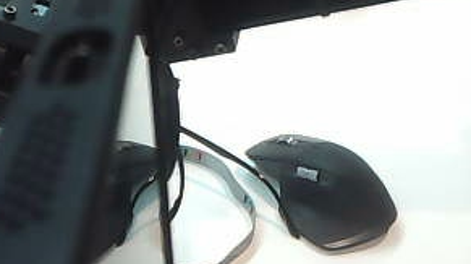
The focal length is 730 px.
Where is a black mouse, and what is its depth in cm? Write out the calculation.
Position in the image: (339, 204)
Edges: (292, 134), (363, 243)
Apparent span = sqrt((363 - 292)^2 + (243 - 134)^2) = 130 px
Actual span ≈ 9.9 cm
Distance = focal length * actual span / apparent span = 730 * 9.9 / 130 = 55.6 cm
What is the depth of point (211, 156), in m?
0.60
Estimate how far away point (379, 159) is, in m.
0.63
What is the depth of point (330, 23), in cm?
79.9
